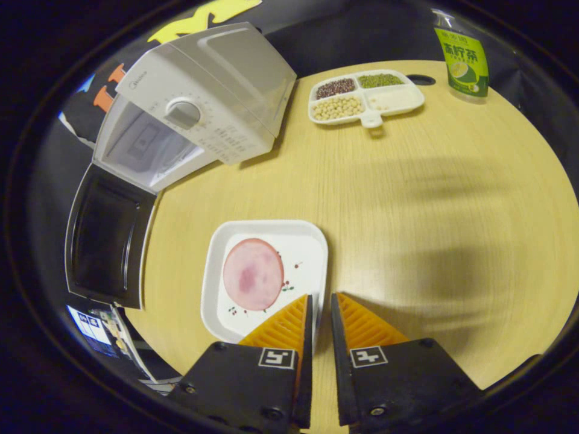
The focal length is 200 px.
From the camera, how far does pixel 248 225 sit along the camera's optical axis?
202 millimetres

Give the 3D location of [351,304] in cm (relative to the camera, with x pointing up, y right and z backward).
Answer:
(-6.8, 4.1, -11.5)

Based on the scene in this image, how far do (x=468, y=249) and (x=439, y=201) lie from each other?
0.179ft

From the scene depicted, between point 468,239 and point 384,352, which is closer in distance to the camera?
point 384,352

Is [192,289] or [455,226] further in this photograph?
[192,289]

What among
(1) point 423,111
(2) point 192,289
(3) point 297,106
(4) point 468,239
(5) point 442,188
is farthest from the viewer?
(3) point 297,106

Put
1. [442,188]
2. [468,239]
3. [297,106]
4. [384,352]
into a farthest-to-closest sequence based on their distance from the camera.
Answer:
[297,106]
[442,188]
[468,239]
[384,352]

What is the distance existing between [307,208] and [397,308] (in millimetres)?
135

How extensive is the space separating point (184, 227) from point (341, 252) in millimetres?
290

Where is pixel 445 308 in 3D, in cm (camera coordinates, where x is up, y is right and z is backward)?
(-8.0, 11.5, -9.2)

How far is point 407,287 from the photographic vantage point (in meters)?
0.117

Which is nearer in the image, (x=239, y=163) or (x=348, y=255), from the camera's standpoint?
(x=348, y=255)

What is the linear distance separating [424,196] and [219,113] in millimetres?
222

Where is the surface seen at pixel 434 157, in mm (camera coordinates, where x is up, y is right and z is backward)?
(69, 138, -138)

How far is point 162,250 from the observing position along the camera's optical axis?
0.347 m

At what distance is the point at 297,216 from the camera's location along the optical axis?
19.6 centimetres

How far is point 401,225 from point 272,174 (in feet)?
0.549

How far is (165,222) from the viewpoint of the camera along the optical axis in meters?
0.381

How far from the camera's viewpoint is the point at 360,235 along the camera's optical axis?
15.5 cm

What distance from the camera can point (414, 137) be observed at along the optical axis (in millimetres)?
156

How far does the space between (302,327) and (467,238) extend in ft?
0.474

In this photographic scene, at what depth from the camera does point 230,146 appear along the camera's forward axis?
22.7 centimetres

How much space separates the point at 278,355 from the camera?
2.39 inches
